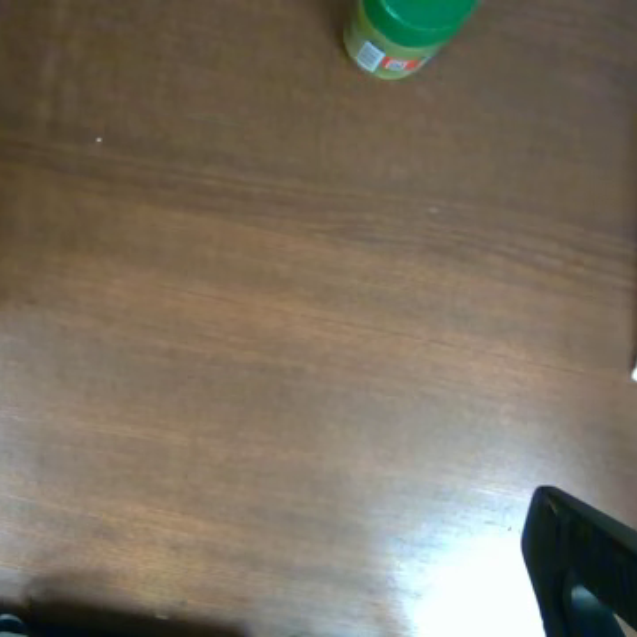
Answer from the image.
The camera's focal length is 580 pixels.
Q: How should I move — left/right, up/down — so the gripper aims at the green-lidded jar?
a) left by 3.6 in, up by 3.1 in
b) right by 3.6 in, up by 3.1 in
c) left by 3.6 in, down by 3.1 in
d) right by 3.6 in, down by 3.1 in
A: b
